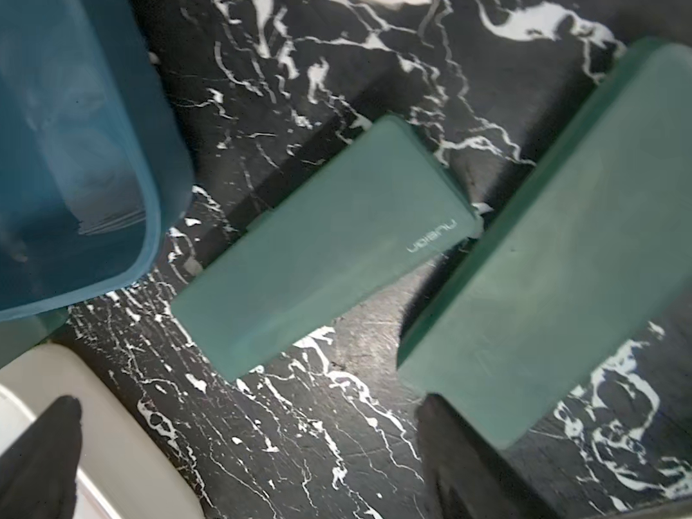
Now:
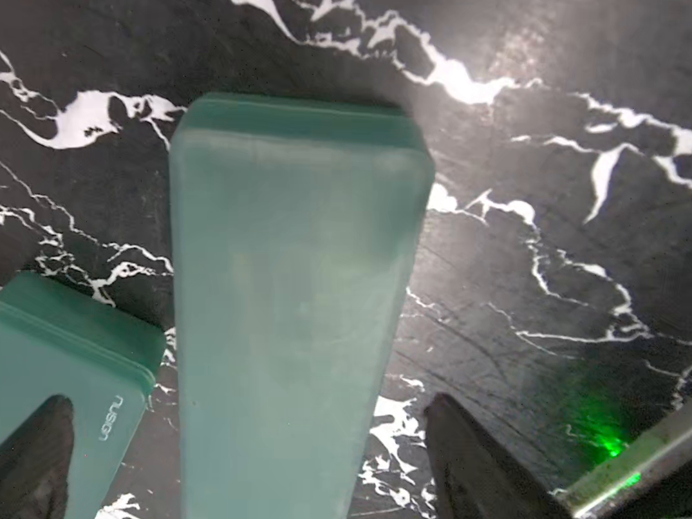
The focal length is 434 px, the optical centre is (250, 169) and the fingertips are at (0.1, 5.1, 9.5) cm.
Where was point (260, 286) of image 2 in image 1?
[631, 187]
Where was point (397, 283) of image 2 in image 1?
out of view
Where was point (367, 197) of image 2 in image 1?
out of view
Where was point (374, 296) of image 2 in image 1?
out of view
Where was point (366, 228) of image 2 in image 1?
out of view
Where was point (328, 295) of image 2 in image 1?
[679, 213]
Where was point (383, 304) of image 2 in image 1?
out of view
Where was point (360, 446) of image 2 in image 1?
[605, 352]
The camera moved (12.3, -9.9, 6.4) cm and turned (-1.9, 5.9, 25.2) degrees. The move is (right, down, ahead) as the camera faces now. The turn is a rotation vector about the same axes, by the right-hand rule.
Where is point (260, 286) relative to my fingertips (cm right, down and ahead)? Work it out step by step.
In image 1: (631, 187)
Lens distortion: small
With the camera's turn undone = (631, 187) rotated by (1.9, -5.9, -25.2) degrees = (532, 29)
Parallax in x = 532 - 260 = 272 px
Pixels from centre = 532 - 250 = 282 px
Depth = (focal length · move right - pixels from centre · move ahead) / parallax = (434 · 12.3 - 282 · 6.4) / 272 = (5338.2 - 1804.8) / 272 = 3533.4 / 272 = 13.0 cm
Right of the camera ≈ 0.3 cm
Down from the camera ≈ 3.3 cm
Offset = (right, down, depth) - fingertips = (0.3, 3.3, 13.0) - (0.1, 5.1, 9.5) = (0.2, -1.8, 3.5) cm
Between the fingers? no
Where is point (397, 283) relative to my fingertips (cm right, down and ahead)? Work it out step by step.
In image 1: out of view, so can't triangulate
Depth by eye ≈ 11.9 cm
Right of the camera ≈ 4.0 cm
Down from the camera ≈ 2.9 cm
Offset = (right, down, depth) - fingertips = (4.0, 2.9, 11.9) - (0.1, 5.1, 9.5) = (3.9, -2.2, 2.4) cm
Between the fingers? no
